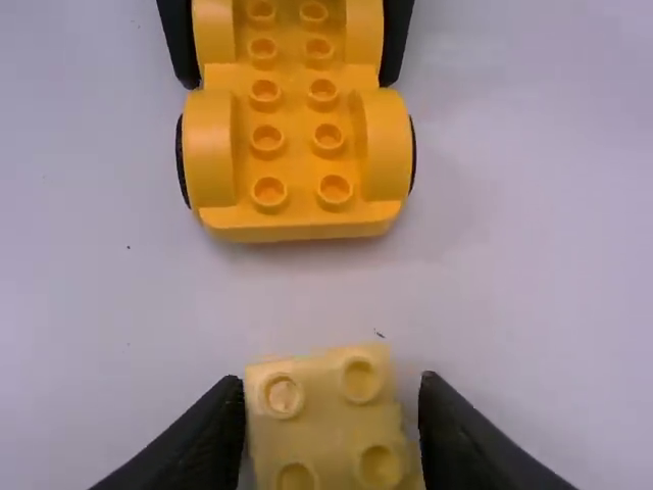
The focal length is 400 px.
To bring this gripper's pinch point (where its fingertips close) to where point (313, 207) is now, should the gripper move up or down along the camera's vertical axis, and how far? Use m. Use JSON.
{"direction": "up", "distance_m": 0.045}

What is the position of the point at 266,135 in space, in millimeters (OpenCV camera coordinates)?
(-16, -31, 107)

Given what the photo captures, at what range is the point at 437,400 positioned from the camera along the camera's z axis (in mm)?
79

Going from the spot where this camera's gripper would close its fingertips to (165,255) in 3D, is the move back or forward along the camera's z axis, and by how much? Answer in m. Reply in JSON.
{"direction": "forward", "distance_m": 0.022}

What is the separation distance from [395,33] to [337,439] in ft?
0.38

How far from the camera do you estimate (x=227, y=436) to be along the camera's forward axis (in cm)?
7.9

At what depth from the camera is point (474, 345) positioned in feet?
0.36

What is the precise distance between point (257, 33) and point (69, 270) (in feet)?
0.29

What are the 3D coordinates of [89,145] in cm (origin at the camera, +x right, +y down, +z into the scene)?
(-7.9, -3.5, 13.1)

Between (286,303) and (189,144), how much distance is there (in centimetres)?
4.9

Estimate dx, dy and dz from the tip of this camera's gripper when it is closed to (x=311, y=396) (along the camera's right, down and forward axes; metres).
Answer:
(-0.004, -0.004, -0.010)

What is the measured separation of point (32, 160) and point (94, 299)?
0.06 metres

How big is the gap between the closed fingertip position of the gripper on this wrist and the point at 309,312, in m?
0.03

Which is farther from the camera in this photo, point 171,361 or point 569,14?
point 569,14

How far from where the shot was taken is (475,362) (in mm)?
108

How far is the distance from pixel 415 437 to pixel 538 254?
66mm

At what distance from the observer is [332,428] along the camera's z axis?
83 mm

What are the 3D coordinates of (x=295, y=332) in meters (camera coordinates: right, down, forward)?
(-0.009, 0.023, 0.109)

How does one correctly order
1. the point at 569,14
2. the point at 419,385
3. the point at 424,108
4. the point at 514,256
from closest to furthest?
the point at 419,385 → the point at 514,256 → the point at 424,108 → the point at 569,14

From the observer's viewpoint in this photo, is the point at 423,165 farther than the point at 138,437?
Yes

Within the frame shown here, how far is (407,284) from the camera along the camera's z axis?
116 millimetres

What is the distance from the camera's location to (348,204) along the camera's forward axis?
101 mm

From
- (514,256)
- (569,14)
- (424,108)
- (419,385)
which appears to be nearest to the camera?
(419,385)

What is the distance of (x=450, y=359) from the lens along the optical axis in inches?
4.25

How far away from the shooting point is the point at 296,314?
0.365 feet

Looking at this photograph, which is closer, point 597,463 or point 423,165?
point 597,463

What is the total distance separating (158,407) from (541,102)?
0.524 ft
